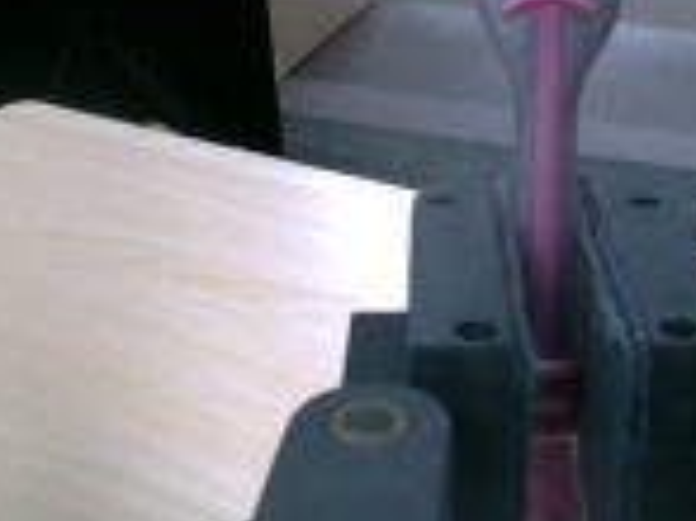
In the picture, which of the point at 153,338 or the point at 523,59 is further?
the point at 153,338

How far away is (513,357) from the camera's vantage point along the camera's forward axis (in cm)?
7.8

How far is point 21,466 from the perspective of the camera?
470mm

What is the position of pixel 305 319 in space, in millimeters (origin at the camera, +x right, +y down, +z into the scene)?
(-20, 28, 515)

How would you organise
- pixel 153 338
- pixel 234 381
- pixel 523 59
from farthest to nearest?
pixel 153 338
pixel 234 381
pixel 523 59

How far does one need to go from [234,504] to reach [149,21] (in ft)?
3.96

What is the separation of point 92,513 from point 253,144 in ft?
4.02

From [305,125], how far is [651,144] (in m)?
0.67

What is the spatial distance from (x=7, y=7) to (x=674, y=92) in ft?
3.30

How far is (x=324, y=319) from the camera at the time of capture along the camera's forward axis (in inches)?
20.15

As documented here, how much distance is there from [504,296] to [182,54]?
1514mm

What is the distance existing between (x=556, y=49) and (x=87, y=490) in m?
0.40

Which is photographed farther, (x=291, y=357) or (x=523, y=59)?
(x=291, y=357)

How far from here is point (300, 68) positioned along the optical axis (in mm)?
2173

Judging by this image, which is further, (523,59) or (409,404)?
(523,59)

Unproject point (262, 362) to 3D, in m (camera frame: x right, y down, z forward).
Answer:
(-0.039, 0.047, 0.496)

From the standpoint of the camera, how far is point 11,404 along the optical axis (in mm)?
505

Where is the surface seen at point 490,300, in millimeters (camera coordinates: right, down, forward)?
(12, 3, 83)

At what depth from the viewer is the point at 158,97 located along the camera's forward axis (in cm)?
154.5

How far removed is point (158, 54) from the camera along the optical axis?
1556 millimetres

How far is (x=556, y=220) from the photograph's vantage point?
0.313 feet

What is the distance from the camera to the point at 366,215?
57.2cm

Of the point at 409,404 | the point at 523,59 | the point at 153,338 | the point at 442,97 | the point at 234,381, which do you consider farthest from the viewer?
the point at 442,97
